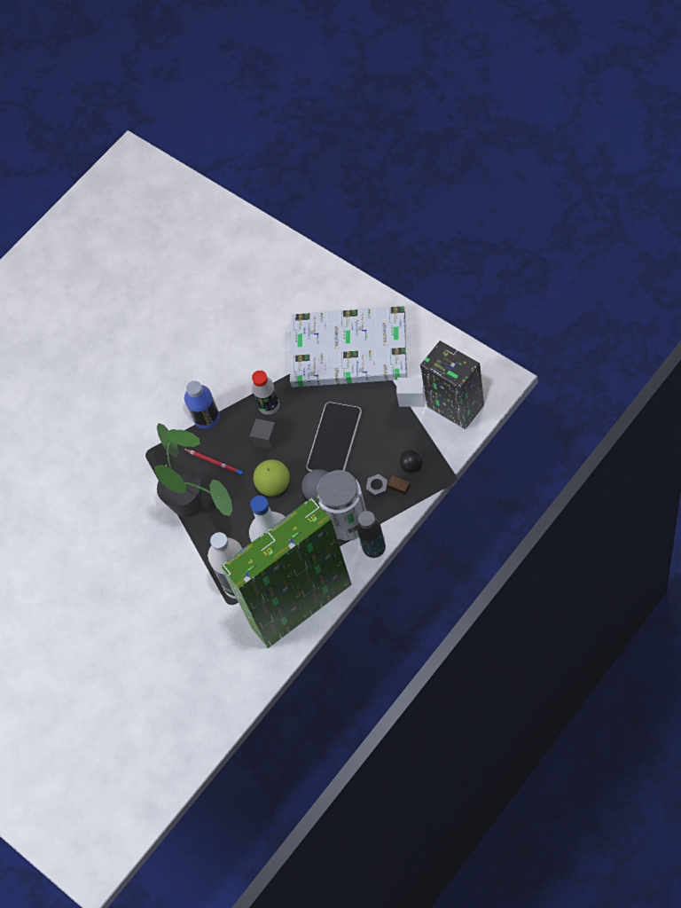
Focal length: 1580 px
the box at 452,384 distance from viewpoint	9.7 ft
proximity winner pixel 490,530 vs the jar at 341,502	the jar at 341,502
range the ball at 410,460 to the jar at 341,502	0.7 ft
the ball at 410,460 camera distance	9.9 ft
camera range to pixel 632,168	13.6 ft
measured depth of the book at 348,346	10.5 ft
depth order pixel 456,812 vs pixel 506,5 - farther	pixel 506,5
